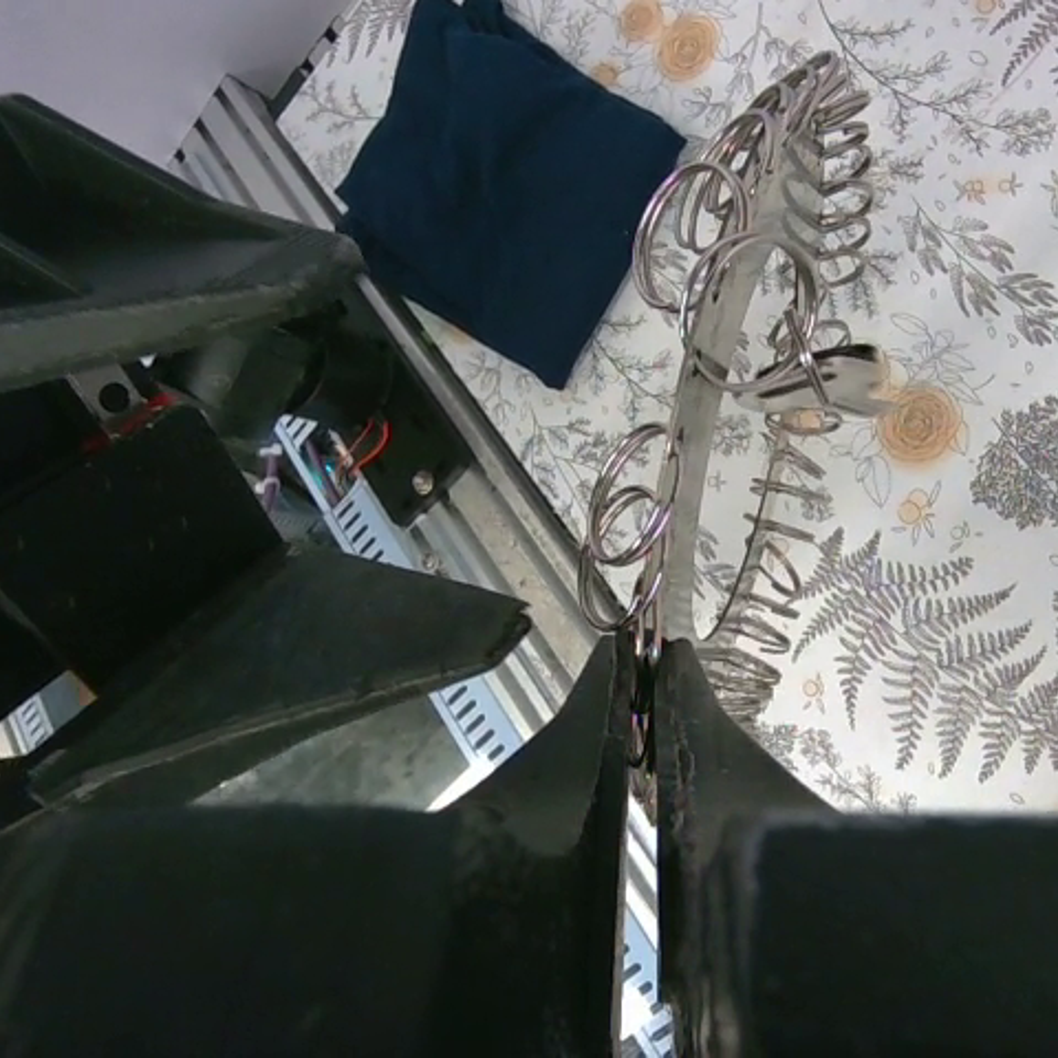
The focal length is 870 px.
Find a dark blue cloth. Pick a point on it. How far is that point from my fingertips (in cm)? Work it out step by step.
Where the fingertips would meet: pixel (647, 647), depth ≈ 14.9 cm
Dark blue cloth: pixel (503, 177), depth ≈ 49.8 cm
Ahead = object depth - fingertip depth = 49.8 - 14.9 = 34.9 cm
Right of the fingertips ≈ -8.5 cm
Down from the fingertips ≈ -22.8 cm
Distance = √(ahead² + right² + down²) = √(34.9² + (-8.5)² + (-22.8)²) = 42.5 cm
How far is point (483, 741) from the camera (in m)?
0.517
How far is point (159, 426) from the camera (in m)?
0.171
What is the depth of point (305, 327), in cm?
46.6
